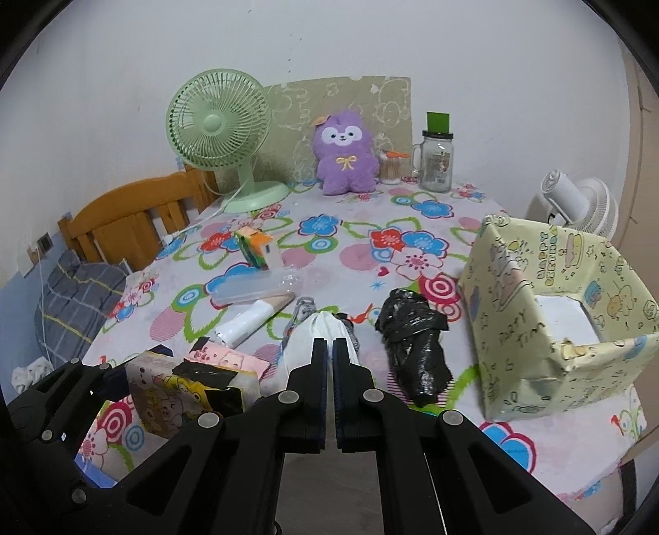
farther from camera (the point at <348, 252> vs the point at <351, 128>)	point at <351, 128>
deeper object, the point at <267, 209> vs the point at <333, 500>	point at <267, 209>
the point at <142, 112> depth from viewpoint (cm)	49.1
estimated depth of the point at <503, 233> (cm)	19.4
camera range to the point at <473, 278> (cm)	21.6
line length the point at <142, 112> to the point at <348, 252> (cm)	78.4
